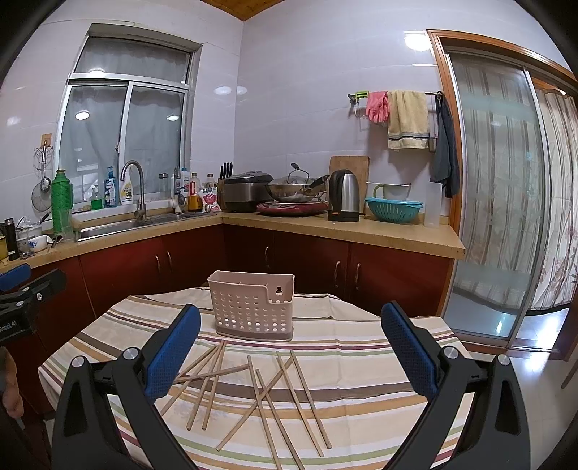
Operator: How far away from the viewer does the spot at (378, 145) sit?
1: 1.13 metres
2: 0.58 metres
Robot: 1
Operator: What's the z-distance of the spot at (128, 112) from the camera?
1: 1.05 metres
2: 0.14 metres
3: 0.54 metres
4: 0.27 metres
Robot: 1
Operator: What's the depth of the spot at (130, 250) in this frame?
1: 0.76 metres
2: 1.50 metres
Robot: 1
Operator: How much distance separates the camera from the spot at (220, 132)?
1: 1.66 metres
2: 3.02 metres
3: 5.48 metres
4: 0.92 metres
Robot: 1
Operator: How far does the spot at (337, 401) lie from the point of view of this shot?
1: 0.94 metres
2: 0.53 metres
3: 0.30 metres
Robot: 3
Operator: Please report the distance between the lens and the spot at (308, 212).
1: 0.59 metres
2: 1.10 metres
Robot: 2
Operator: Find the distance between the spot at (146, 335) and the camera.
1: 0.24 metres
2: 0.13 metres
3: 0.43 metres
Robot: 3
